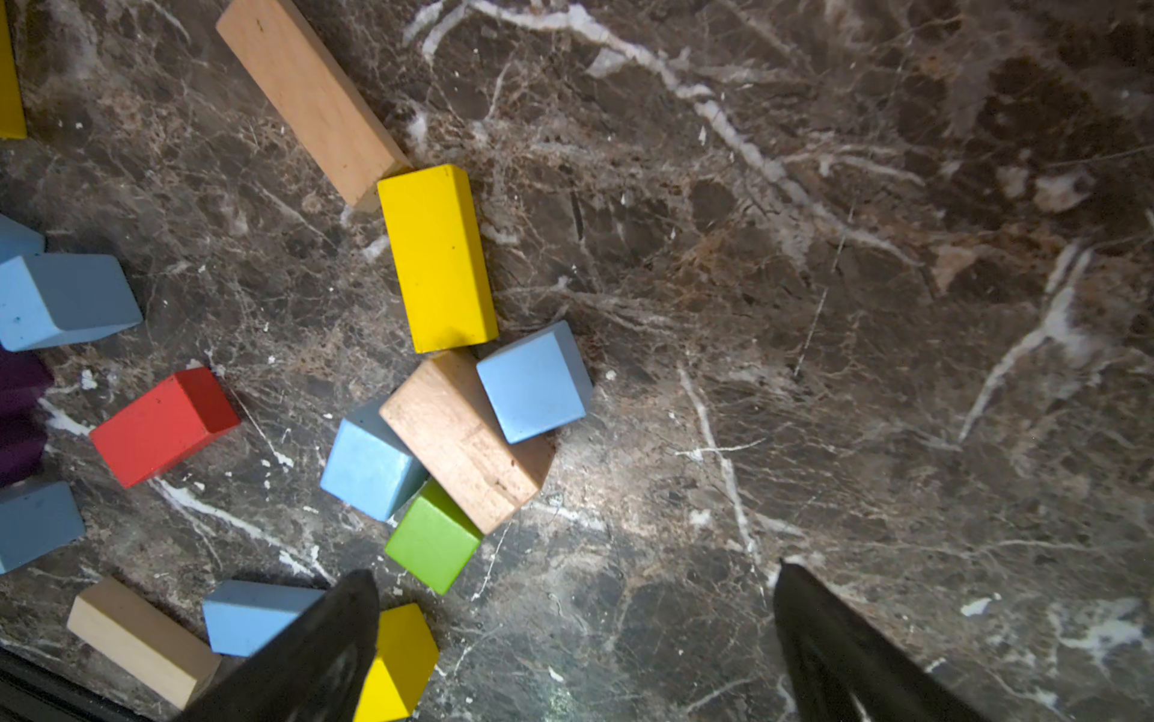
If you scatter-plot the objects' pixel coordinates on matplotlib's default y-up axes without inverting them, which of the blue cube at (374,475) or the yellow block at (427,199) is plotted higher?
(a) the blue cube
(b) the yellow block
a
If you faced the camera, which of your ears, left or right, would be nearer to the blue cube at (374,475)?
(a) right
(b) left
a
